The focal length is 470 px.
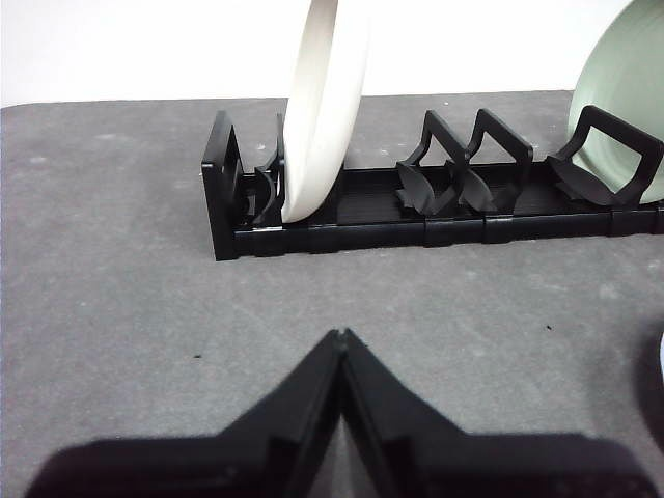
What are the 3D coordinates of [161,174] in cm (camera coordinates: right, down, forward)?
(-18.0, -7.6, 47.8)

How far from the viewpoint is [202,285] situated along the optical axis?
0.332 metres

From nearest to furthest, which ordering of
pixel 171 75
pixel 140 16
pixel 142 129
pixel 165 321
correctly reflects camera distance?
pixel 165 321 < pixel 142 129 < pixel 140 16 < pixel 171 75

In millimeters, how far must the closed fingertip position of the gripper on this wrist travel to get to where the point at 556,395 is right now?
184

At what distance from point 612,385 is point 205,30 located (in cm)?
63.2

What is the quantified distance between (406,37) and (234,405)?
602 millimetres

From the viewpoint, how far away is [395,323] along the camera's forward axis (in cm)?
30.2

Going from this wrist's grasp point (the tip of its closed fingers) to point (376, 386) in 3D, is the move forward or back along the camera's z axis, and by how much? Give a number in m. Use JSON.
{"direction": "back", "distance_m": 0.028}

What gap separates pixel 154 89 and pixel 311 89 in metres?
0.380

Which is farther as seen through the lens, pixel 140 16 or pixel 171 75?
pixel 171 75

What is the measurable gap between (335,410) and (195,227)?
31.5 centimetres

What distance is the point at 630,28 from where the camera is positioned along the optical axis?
434 millimetres

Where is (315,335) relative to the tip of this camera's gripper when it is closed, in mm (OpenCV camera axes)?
(-16, 24, 168)

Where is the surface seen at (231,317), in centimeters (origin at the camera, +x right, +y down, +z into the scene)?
(-7.0, 4.4, 30.4)

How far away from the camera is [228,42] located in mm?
658

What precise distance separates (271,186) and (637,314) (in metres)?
0.283

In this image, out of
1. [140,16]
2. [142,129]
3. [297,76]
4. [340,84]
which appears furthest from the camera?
[140,16]

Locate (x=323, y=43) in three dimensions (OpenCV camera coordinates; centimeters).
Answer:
(-1.4, -17.5, 40.1)

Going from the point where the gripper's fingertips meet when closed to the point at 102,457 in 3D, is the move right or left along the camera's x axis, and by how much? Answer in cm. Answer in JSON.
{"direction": "left", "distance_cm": 2.8}

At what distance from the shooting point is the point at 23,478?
21.4 centimetres

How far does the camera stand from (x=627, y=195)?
0.383 meters

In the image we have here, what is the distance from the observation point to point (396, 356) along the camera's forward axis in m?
0.278

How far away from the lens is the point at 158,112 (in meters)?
0.642

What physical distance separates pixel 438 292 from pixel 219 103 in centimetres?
48.9

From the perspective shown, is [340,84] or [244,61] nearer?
[340,84]

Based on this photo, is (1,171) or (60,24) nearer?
(1,171)

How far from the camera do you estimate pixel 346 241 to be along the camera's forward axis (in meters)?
0.366
